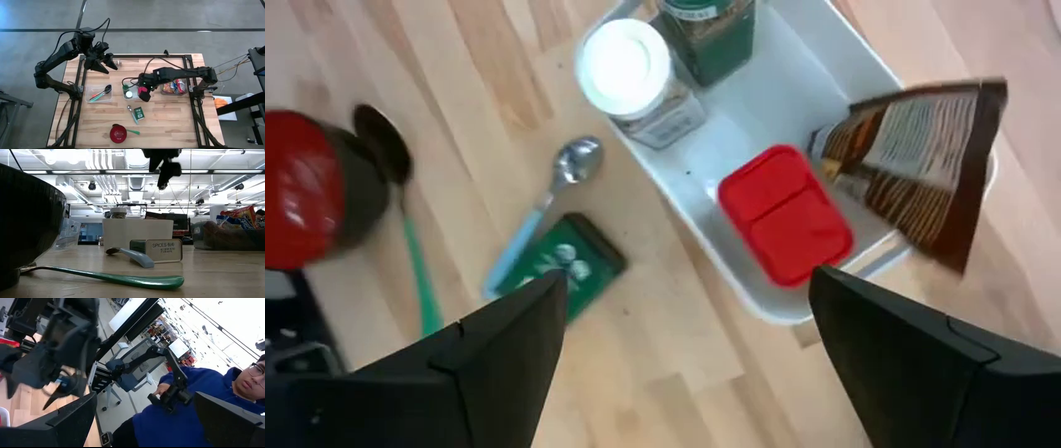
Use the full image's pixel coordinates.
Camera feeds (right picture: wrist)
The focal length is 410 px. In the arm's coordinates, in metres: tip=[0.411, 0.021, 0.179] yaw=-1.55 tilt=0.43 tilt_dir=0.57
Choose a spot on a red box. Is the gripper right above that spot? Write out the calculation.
Red box: pixel (784, 229)
Where the gripper would land: (729, 255)
Error right in the image ≈ 0.027 m
Error up in the image ≈ 0.014 m
Image right, in the arm's axes = (cos(yaw), sin(yaw)) = (cos(-1.55), sin(-1.55)) = (0.021, -1.000)
Image up, in the arm's axes = (-sin(yaw), cos(yaw)) = (1.000, 0.021)
Move = error right · image right + error up · image up = 0.027 · (0.021, -1.000) + 0.014 · (1.000, 0.021) = (0.015, -0.027) m
New position = tip + move = (0.411, 0.021) + (0.015, -0.027) = (0.426, -0.006) m
Length of the move = √(0.015² + (-0.027)²) = 0.031 m
Lined up (within 0.02 m)? 0.031 ≥ 0.02, so no
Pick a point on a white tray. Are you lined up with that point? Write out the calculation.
White tray: pixel (728, 135)
Where the gripper would land: (729, 255)
Error right in the image ≈ -0.005 m
Error up in the image ≈ 0.079 m
Image right, in the arm's axes = (cos(yaw), sin(yaw)) = (cos(-1.55), sin(-1.55)) = (0.021, -1.000)
Image up, in the arm's axes = (-sin(yaw), cos(yaw)) = (1.000, 0.021)
Move = error right · image right + error up · image up = -0.005 · (0.021, -1.000) + 0.079 · (1.000, 0.021) = (0.079, 0.007) m
New position = tip + move = (0.411, 0.021) + (0.079, 0.007) = (0.490, 0.028) m
Length of the move = √(0.079² + 0.007²) = 0.079 m
Lined up (within 0.02 m)? 0.079 ≥ 0.02, so no
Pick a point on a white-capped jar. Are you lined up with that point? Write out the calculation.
White-capped jar: pixel (626, 68)
Where the gripper would land: (729, 255)
Error right in the image ≈ -0.044 m
Error up in the image ≈ 0.089 m
Image right, in the arm's axes = (cos(yaw), sin(yaw)) = (cos(-1.55), sin(-1.55)) = (0.021, -1.000)
Image up, in the arm's axes = (-sin(yaw), cos(yaw)) = (1.000, 0.021)
Move = error right · image right + error up · image up = -0.044 · (0.021, -1.000) + 0.089 · (1.000, 0.021) = (0.088, 0.046) m
New position = tip + move = (0.411, 0.021) + (0.088, 0.046) = (0.499, 0.067) m
Length of the move = √(0.088² + 0.046²) = 0.099 m
Lined up (within 0.02 m)? 0.099 ≥ 0.02, so no
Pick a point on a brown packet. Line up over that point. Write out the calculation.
Brown packet: pixel (923, 157)
Where the gripper would land: (729, 255)
Error right in the image ≈ 0.093 m
Error up in the image ≈ 0.049 m
Image right, in the arm's axes = (cos(yaw), sin(yaw)) = (cos(-1.55), sin(-1.55)) = (0.021, -1.000)
Image up, in the arm's axes = (-sin(yaw), cos(yaw)) = (1.000, 0.021)
Move = error right · image right + error up · image up = 0.093 · (0.021, -1.000) + 0.049 · (1.000, 0.021) = (0.051, -0.092) m
New position = tip + move = (0.411, 0.021) + (0.051, -0.092) = (0.462, -0.071) m
Length of the move = √(0.051² + (-0.092)²) = 0.105 m
Lined up already (within 0.02 m)? 0.105 ≥ 0.02, so no
